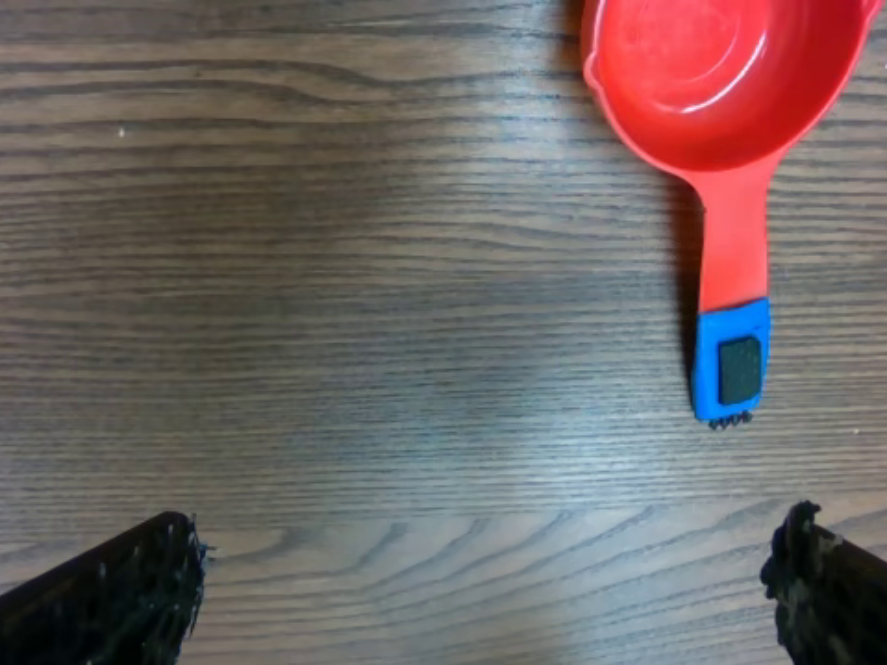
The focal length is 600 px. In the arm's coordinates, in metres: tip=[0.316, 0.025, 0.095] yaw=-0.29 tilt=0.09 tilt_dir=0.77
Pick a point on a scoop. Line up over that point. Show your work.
Scoop: at (717, 75)
Going straight down, the gripper lands at: (477, 320)
Gap right in the picture ≈ 0.066 m
Gap up in the picture ≈ 0.074 m
Picture right, in the arm's axes = (cos(yaw), sin(yaw)) = (cos(-0.29), sin(-0.29)) = (0.958, -0.286)
Picture up, in the arm's axes = (-sin(yaw), cos(yaw)) = (0.286, 0.958)
Move = gap right * picture right + gap up * picture up = 0.066 * (0.958, -0.286) + 0.074 * (0.286, 0.958) = (0.084, 0.052) m
Goal = tip + move = (0.316, 0.025) + (0.084, 0.052) = (0.400, 0.077) m
Distance to move = sqrt(0.084^2 + 0.052^2) = 0.099 m
Already lined up (within 0.02 m)? 0.099 >= 0.02, so no
